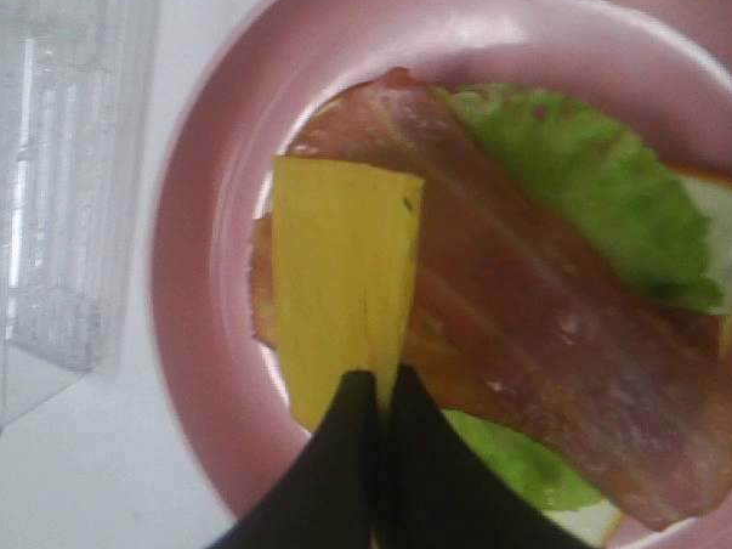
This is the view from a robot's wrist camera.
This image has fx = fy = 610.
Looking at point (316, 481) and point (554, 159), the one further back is point (554, 159).
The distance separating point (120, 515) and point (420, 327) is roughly 186 millimeters.
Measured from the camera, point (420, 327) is 165 millimeters away.
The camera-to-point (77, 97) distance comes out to 237 millimeters.
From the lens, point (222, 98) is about 182 millimeters away.
